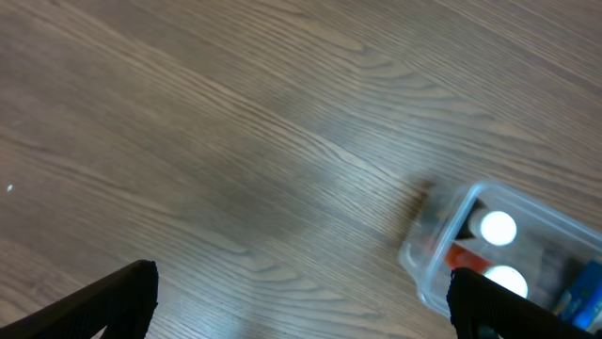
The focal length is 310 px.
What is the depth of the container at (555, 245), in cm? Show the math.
True size: about 21.0 cm
Edge pixels: (416, 220), (561, 294)
Size in the image = sqrt((561 - 416)^2 + (294 - 220)^2) = 163 px
Depth = focal length * true size / size in the image = 310 * 21.0 / 163 = 39.9 cm
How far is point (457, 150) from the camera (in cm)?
37.5
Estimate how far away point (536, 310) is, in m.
0.07
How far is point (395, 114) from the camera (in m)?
0.37
